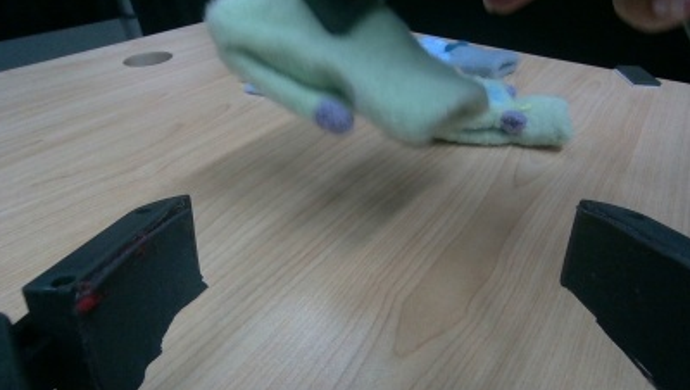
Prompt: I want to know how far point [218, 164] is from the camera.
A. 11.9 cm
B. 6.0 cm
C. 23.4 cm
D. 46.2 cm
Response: C

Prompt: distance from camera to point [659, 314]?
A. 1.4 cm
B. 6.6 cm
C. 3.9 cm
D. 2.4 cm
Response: B

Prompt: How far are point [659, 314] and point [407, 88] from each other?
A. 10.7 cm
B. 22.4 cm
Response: A

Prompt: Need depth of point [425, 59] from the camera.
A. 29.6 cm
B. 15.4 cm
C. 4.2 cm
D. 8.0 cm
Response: B

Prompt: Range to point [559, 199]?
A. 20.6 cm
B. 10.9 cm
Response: A

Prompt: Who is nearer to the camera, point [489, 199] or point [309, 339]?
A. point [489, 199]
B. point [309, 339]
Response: B

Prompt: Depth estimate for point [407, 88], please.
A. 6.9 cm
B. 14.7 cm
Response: B

